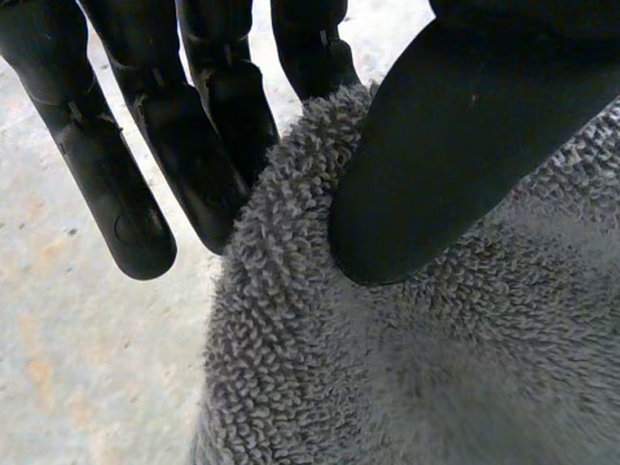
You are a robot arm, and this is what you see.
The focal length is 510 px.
**Question:** How far is point x=118, y=364 from where the picture was taken?
[A] 294 millimeters
[B] 544 millimeters
**Answer:** B

**Question:** At what distance from the camera does point x=82, y=320 appear?
[A] 256 millimeters
[B] 117 millimeters
[C] 561 millimeters
**Answer:** C

**Question:** depth of point x=177, y=403
[A] 894 millimeters
[B] 531 millimeters
**Answer:** B

**Question:** If I'm looking through this camera, how far away is point x=96, y=332?
[A] 882 millimeters
[B] 557 millimeters
**Answer:** B

